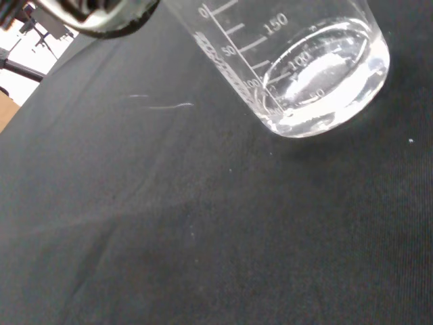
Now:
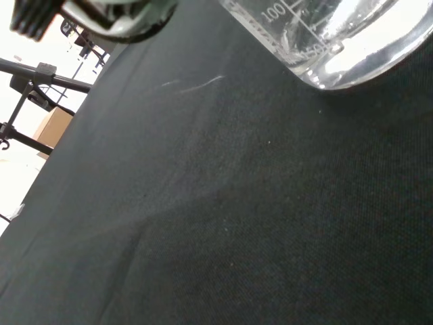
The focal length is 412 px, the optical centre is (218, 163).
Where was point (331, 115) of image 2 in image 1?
[278, 158]
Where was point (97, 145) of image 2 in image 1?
[57, 140]
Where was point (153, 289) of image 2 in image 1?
[125, 276]
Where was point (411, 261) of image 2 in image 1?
[319, 266]
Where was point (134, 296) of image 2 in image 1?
[107, 281]
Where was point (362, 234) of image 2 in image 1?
[292, 246]
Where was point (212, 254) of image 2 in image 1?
[179, 252]
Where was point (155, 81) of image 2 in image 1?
[123, 91]
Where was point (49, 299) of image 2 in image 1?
[11, 280]
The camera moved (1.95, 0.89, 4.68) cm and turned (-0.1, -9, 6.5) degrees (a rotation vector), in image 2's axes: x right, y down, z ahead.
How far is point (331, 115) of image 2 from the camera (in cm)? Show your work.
In image 1: (278, 158)
Lens distortion: small
Without the rotation = (278, 158) rotated by (0.1, 9, -6.5) degrees = (345, 146)
Parallax in y = 146 − 115 = 31 px
Pixels from centre = 146 − 163 = -17 px
Depth = (focal length × move down − pixels from centre × move ahead) ÷ parallax = (412 × 0.89 − (-17) × 4.68) ÷ 31 = (366.68 − (-79.56)) ÷ 31 = 446.24 ÷ 31 = 14.4 cm
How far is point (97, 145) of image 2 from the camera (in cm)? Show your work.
In image 1: (57, 140)
Lens distortion: small
Without the rotation = (57, 140) rotated by (0.1, 9, -6.5) degrees = (126, 154)
Parallax in x = 126 − 97 = 29 px
Pixels from centre = 126 − 218 = -92 px
Depth = (focal length × move right − pixels from centre × move ahead) ÷ parallax = (412 × 1.95 − (-92) × 4.68) ÷ 29 = (803.4 − (-430.56)) ÷ 29 = 1233.96 ÷ 29 = 42.6 cm
